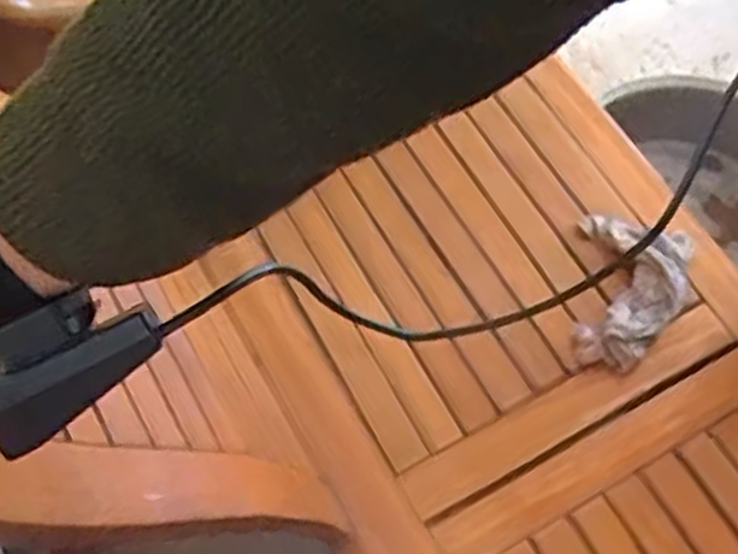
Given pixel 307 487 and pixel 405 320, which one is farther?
pixel 405 320

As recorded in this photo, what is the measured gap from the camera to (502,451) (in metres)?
0.934

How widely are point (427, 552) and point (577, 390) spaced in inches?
8.84

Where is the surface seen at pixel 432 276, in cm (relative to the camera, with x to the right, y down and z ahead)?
(7.2, -0.1, 104.5)

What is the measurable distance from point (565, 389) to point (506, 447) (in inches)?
3.38

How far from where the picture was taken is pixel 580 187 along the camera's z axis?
3.590 feet

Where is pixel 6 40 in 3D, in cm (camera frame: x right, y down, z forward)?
(-36.9, -24.1, 96.0)

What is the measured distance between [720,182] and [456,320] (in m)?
0.633

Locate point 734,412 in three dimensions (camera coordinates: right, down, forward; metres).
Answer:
(0.370, 0.137, 0.930)

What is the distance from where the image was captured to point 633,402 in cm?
94.1

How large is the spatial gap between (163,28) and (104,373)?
4.99 inches

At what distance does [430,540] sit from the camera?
2.909 feet

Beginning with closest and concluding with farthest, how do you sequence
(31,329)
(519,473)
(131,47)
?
(131,47) < (31,329) < (519,473)

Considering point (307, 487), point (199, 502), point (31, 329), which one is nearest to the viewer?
point (31, 329)

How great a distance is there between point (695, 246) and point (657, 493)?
10.55 inches

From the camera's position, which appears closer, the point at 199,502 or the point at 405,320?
the point at 199,502

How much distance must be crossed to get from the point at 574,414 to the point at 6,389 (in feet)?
2.313

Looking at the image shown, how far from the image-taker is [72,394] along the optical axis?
0.339m

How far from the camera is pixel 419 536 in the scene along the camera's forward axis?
2.900 feet

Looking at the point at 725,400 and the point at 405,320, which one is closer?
the point at 725,400

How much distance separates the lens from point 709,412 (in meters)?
0.930

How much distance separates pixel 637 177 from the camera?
1125 millimetres

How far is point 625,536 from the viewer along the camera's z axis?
0.896 meters
